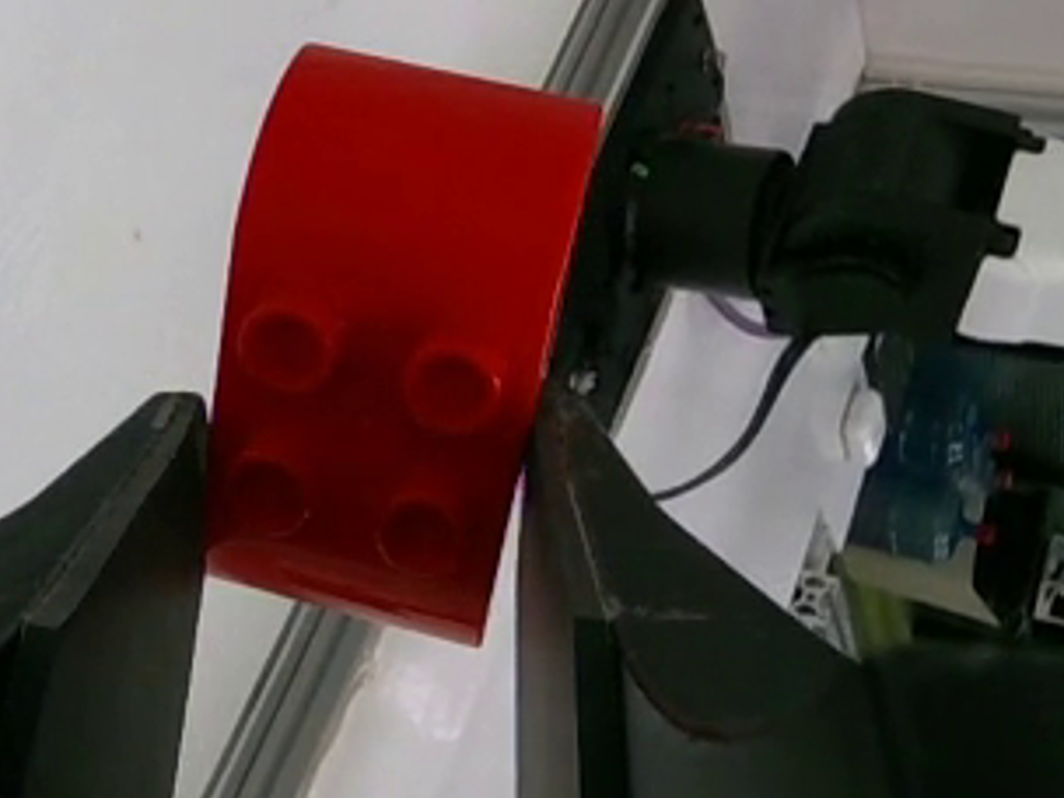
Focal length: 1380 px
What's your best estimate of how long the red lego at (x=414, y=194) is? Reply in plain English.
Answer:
56 mm or so.
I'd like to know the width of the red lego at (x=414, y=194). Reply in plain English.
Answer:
Probably around 31 mm.
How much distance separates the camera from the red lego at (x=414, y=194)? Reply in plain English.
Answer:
The red lego at (x=414, y=194) sits about 131 mm away.
